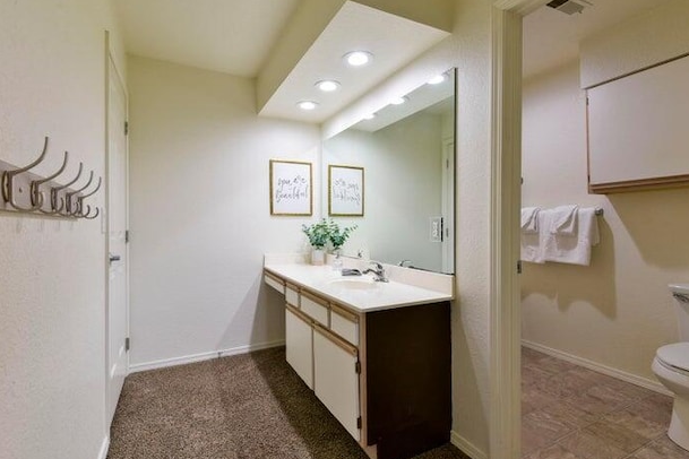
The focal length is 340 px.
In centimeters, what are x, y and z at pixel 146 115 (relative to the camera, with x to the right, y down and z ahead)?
(-160, -92, 273)

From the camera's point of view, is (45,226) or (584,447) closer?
(45,226)

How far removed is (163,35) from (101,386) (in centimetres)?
229

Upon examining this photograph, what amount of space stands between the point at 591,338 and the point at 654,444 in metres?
1.01

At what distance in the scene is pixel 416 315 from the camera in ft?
5.63

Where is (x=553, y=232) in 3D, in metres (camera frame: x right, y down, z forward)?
(1.75, 0.02, 2.86)

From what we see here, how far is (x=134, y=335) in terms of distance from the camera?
2.70m

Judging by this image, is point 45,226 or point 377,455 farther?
point 377,455

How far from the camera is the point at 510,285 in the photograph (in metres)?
1.58

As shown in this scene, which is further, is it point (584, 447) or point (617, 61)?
point (617, 61)

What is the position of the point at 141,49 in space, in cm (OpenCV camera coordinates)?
(-157, -140, 262)

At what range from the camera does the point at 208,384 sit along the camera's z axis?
2.49 m

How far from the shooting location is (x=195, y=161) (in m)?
2.90

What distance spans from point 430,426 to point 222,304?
201 cm

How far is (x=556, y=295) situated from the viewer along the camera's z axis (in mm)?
2968

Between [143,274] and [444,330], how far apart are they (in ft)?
7.68

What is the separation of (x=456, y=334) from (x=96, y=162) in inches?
78.6

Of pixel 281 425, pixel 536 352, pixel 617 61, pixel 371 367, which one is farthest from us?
pixel 536 352

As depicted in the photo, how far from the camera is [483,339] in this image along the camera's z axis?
64.7 inches

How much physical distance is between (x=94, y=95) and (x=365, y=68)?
1.51 m

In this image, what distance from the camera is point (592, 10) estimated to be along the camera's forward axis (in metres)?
2.24

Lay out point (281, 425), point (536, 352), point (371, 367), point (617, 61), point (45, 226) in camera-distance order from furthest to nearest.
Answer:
point (536, 352) → point (617, 61) → point (281, 425) → point (371, 367) → point (45, 226)

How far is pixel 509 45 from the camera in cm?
156
